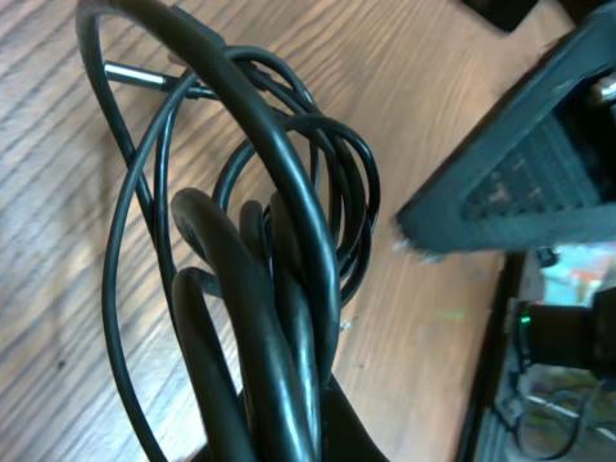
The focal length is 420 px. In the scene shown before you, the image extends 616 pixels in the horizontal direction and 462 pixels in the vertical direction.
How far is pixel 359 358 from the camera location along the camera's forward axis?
30.6 cm

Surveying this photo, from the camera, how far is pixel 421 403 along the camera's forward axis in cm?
35.7

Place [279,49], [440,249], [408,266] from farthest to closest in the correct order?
[408,266]
[279,49]
[440,249]

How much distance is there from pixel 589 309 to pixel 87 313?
42.3cm

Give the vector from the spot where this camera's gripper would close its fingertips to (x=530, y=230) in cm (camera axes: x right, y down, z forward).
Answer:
(6.6, -3.4, 2.4)

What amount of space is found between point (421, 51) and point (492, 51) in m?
0.20

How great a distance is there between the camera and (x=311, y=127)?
0.478ft

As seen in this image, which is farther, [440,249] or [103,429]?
[103,429]

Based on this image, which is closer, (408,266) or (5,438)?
(5,438)

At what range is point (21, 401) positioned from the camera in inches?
6.30

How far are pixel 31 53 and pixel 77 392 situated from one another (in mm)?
146

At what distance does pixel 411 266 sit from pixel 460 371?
0.13 m

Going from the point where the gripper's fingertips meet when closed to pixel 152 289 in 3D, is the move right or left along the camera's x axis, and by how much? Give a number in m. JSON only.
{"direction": "left", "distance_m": 0.073}

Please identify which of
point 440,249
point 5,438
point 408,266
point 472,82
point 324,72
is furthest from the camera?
point 472,82

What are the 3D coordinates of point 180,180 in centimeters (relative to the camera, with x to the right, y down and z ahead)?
(-6.7, -2.7, 21.8)

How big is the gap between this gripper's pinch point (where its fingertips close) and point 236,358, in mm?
146

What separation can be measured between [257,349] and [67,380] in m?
0.15

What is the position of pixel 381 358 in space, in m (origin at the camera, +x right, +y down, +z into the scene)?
(0.057, 0.099, 0.325)

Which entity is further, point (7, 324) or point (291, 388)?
point (7, 324)

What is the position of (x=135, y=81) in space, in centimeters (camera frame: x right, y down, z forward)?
(-8.4, -7.3, 20.0)

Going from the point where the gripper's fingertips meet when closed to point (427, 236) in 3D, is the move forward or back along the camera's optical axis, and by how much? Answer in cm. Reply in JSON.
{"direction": "forward", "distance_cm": 2.9}

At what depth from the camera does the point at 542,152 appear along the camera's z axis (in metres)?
0.12

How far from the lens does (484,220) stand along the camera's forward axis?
0.400ft

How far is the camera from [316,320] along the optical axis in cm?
7.6

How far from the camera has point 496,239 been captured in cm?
12.1

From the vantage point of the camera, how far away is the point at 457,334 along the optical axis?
1.352ft

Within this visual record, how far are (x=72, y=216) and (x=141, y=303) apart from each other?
0.166ft
